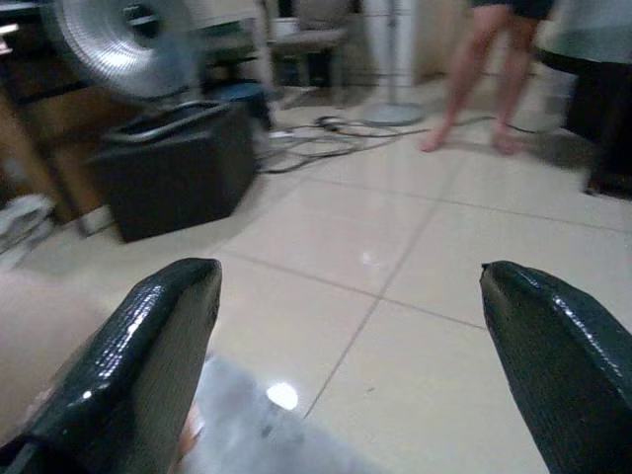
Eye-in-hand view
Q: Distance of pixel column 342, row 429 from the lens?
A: 722 mm
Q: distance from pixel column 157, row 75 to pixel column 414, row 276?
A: 923 mm
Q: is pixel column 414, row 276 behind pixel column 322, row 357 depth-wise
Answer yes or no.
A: yes
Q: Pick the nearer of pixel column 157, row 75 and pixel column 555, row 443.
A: pixel column 555, row 443
